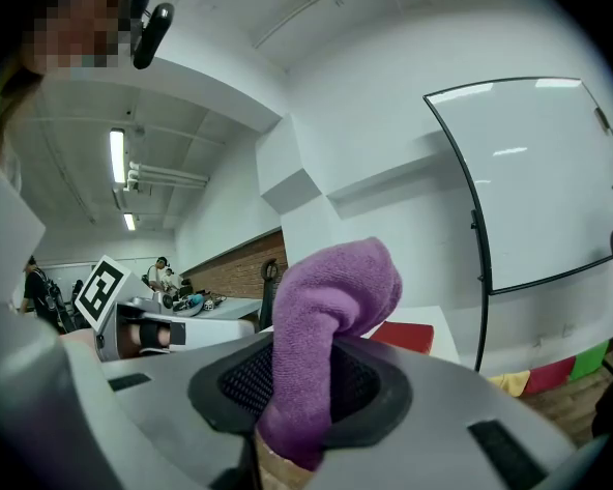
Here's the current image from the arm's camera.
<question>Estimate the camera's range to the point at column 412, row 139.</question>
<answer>64.7 centimetres.</answer>
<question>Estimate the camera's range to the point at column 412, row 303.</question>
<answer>79.2 centimetres.</answer>
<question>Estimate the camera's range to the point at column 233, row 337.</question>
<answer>11.9 centimetres.</answer>
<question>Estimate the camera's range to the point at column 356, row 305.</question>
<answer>8.8 centimetres.</answer>
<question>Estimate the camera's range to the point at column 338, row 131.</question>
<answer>90.2 centimetres.</answer>
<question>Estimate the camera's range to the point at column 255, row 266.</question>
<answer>171.1 centimetres.</answer>
